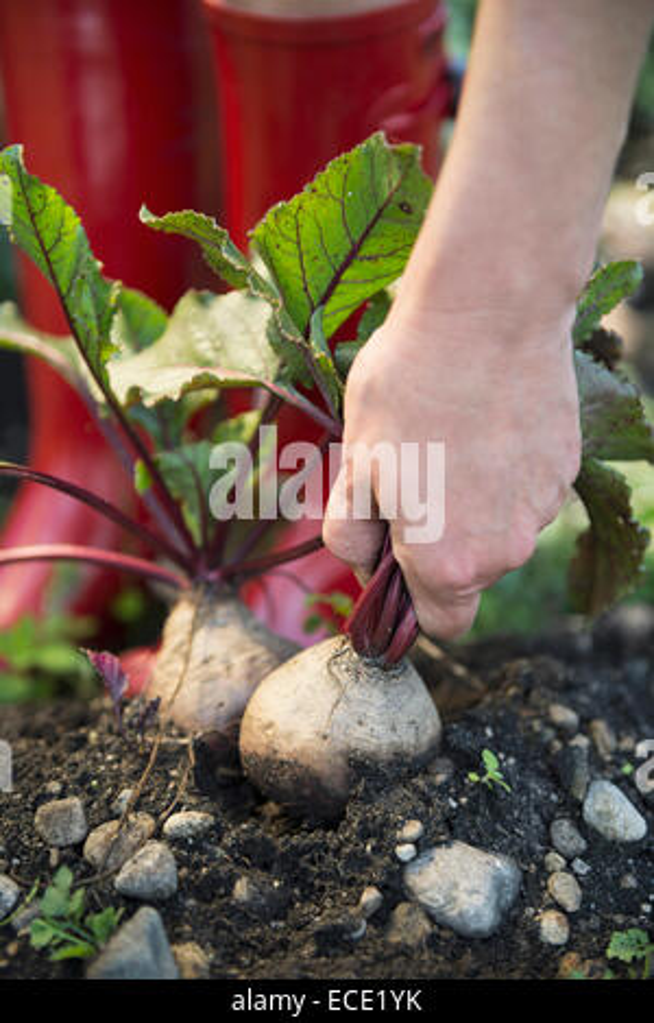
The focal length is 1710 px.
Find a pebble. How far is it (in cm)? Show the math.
Position in the image: (465, 886)
Edges: (404, 871), (515, 899)
Size in pixels = √((515 - 404)² + (899 - 871)²) = 114 px
Physical size ≈ 3.6 cm
Distance = focal length · physical size / size in pixels = 1710 · 3.6 / 114 = 54.0 cm
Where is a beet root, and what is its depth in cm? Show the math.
Position in the image: (334, 727)
Edges: (243, 760), (428, 694)
Size in pixels = √((428 - 243)² + (760 - 694)²) = 196 px
Physical size ≈ 6.5 cm
Distance = focal length · physical size / size in pixels = 1710 · 6.5 / 196 = 56.7 cm
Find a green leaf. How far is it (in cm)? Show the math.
Position in the image: (345, 232)
Edges: (284, 306), (415, 147)
Size in pixels = √((415 - 284)² + (306 - 147)²) = 206 px
Physical size ≈ 6.7 cm
Distance = focal length · physical size / size in pixels = 1710 · 6.7 / 206 = 55.6 cm
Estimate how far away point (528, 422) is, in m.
0.483
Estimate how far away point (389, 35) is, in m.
0.691
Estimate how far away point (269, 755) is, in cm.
56.9
